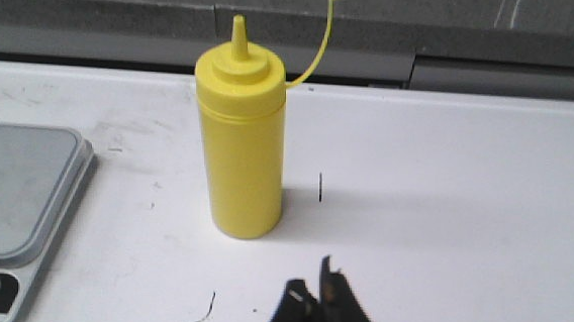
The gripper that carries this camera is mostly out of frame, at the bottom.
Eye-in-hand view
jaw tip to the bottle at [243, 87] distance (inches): 9.1
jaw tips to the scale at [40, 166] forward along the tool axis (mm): 310
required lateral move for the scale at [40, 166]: left
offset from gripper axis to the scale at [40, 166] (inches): 9.3 to the left, 2.8 down
